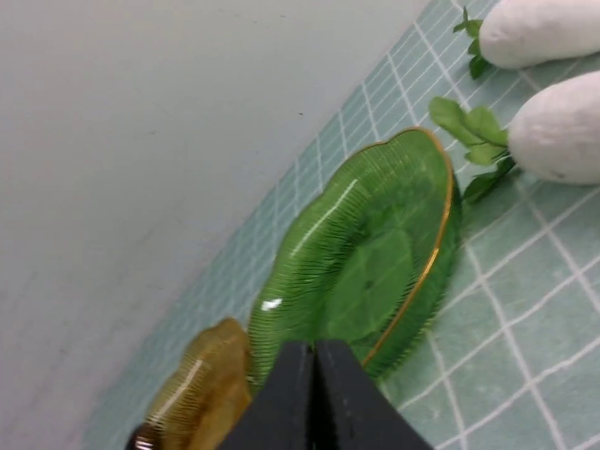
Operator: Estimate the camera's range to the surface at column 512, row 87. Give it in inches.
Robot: 17.6 in
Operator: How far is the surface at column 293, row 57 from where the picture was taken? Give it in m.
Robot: 0.761 m
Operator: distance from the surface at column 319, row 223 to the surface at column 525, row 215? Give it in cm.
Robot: 22.0 cm
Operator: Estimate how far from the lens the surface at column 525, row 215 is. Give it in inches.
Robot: 13.8 in
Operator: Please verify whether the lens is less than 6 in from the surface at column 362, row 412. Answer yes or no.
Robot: yes
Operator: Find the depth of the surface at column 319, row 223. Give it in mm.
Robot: 535 mm
